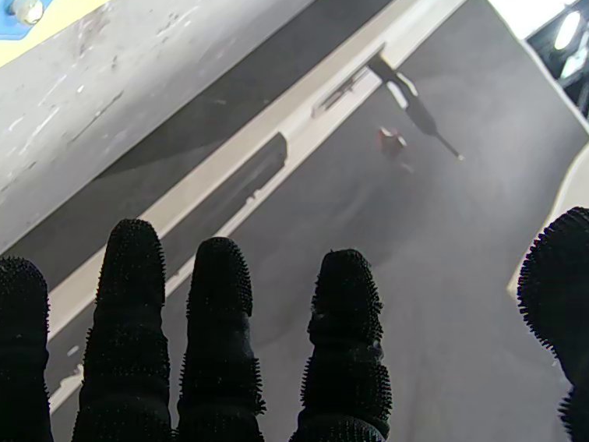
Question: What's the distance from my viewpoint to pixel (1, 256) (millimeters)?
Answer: 423 millimeters

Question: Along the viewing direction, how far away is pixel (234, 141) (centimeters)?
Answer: 63.2 centimeters

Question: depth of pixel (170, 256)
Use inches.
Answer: 21.0 inches

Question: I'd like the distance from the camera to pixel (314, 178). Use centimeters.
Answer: 69.1 centimeters

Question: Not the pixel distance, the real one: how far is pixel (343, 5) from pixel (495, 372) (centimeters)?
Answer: 69.4 centimeters

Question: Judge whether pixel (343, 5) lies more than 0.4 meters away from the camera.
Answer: yes

